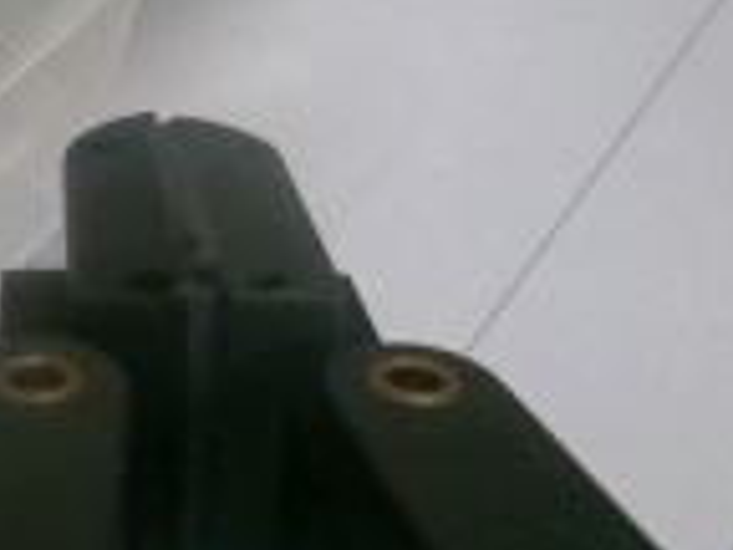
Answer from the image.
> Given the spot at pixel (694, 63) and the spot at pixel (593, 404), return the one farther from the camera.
spot at pixel (694, 63)
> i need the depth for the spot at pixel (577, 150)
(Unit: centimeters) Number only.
23.1
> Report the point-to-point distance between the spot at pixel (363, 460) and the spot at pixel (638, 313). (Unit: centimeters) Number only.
14.9
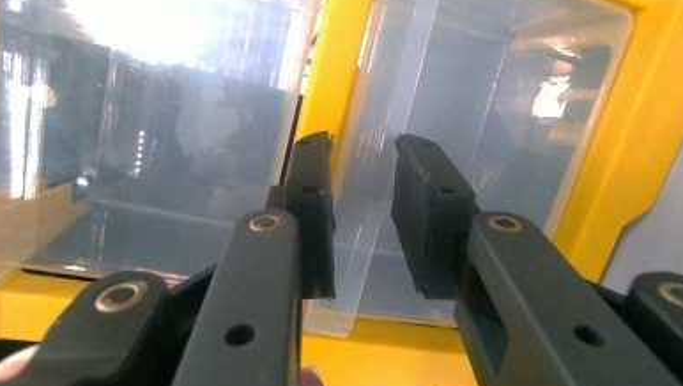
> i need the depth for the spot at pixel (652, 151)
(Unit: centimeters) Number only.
12.0
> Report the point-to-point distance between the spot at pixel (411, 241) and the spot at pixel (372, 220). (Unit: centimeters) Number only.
1.2
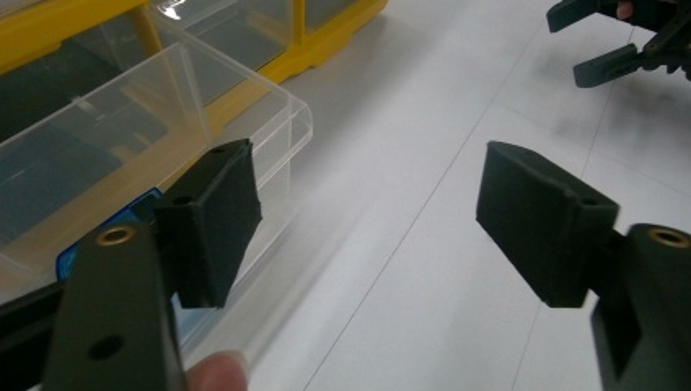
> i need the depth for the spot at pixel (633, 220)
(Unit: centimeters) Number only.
26.4
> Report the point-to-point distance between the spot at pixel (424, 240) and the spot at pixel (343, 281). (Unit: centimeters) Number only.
6.2
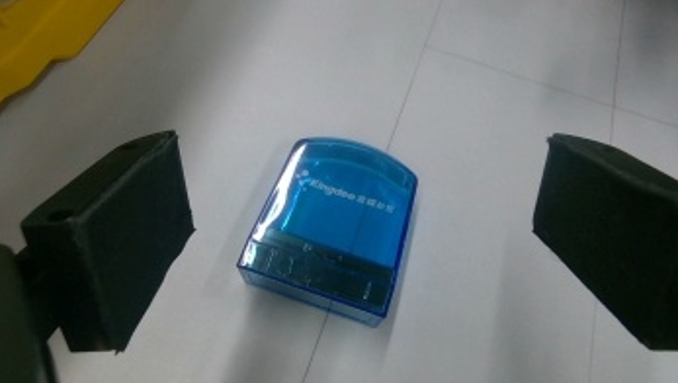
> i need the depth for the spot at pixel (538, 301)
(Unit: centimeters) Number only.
15.7
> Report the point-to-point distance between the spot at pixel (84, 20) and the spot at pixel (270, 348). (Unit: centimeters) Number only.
16.4
